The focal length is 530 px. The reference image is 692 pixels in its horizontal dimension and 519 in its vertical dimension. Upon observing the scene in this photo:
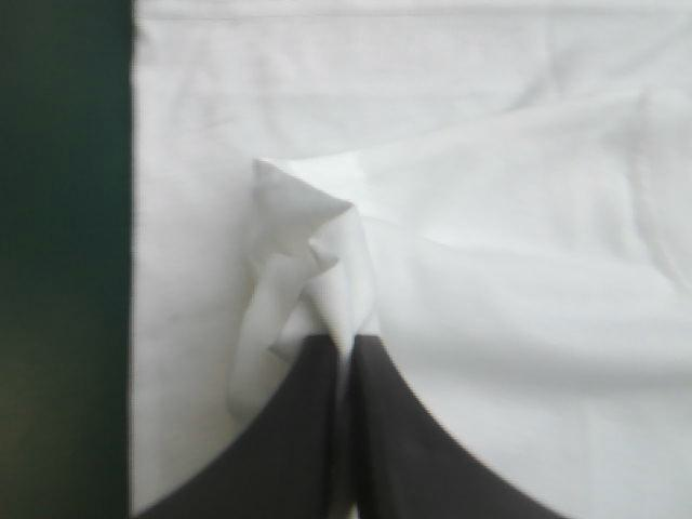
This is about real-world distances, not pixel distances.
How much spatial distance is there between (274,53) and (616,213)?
0.156 metres

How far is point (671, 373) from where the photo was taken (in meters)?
0.207

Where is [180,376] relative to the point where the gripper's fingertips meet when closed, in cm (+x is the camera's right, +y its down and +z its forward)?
(-5.9, 2.0, 7.2)

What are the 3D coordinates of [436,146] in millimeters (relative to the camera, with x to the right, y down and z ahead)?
(39, -36, 221)

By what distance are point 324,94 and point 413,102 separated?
0.037 meters

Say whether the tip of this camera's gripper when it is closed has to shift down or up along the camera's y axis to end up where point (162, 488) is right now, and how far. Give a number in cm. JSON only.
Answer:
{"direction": "down", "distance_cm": 5.6}

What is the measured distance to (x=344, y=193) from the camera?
0.688 ft

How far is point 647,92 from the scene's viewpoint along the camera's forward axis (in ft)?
0.771

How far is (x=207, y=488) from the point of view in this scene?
64 millimetres

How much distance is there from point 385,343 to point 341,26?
13.1 cm

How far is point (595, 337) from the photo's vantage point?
206 millimetres

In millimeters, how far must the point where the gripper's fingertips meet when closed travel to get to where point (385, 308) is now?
78

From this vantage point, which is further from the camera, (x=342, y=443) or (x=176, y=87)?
(x=176, y=87)

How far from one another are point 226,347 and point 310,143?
0.086 metres

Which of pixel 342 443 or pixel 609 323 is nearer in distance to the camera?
pixel 342 443

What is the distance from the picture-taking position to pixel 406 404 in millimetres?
86

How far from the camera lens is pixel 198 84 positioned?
0.212 metres

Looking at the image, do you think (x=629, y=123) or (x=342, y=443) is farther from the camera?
(x=629, y=123)

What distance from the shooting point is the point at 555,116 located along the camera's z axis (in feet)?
0.752

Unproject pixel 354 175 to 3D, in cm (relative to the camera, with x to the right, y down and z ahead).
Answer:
(0.5, -2.3, 21.3)

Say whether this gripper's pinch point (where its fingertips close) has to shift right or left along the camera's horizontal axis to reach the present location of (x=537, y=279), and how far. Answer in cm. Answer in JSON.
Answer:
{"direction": "right", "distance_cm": 7.6}

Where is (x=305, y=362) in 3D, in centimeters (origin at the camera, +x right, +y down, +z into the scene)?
(-0.7, 2.5, 10.1)

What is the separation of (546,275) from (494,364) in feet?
0.141

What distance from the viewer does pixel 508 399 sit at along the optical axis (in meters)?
0.202
